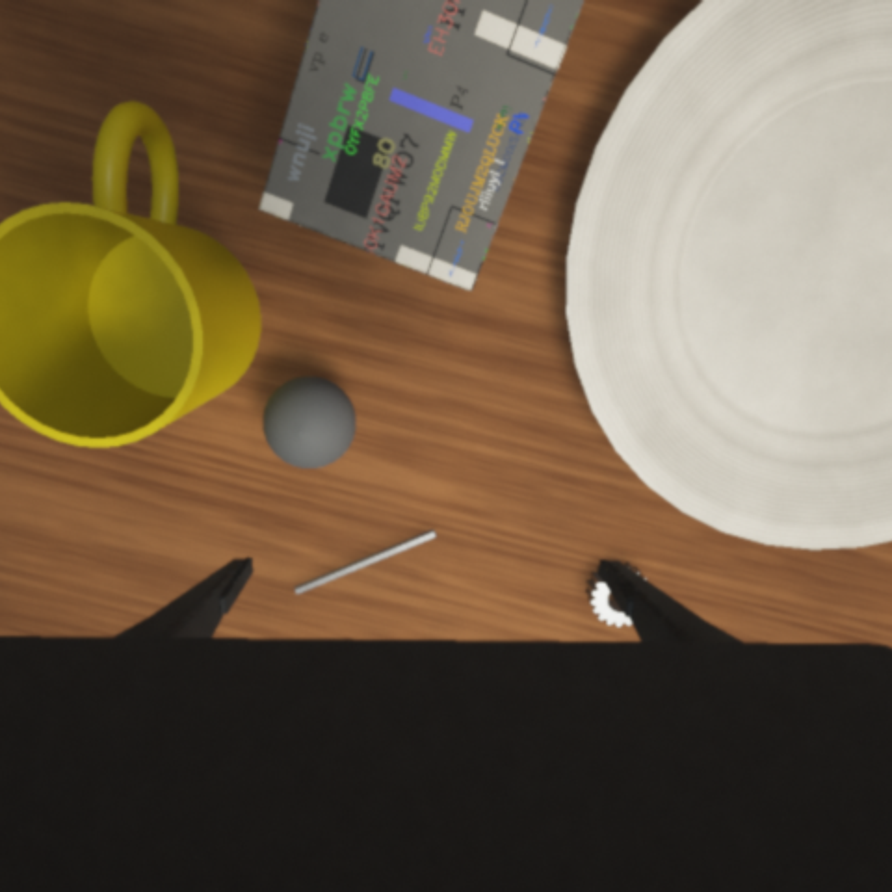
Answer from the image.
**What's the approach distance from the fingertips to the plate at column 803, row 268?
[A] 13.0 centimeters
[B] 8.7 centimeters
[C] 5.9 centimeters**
[A] 13.0 centimeters

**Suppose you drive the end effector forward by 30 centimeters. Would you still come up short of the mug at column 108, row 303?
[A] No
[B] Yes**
[A] No

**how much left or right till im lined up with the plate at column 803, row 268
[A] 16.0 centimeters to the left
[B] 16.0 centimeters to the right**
[B] 16.0 centimeters to the right

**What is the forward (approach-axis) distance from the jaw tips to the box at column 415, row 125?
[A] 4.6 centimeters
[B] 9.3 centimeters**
[B] 9.3 centimeters

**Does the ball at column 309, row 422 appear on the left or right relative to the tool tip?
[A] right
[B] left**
[B] left

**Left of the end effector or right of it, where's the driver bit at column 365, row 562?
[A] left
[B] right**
[A] left

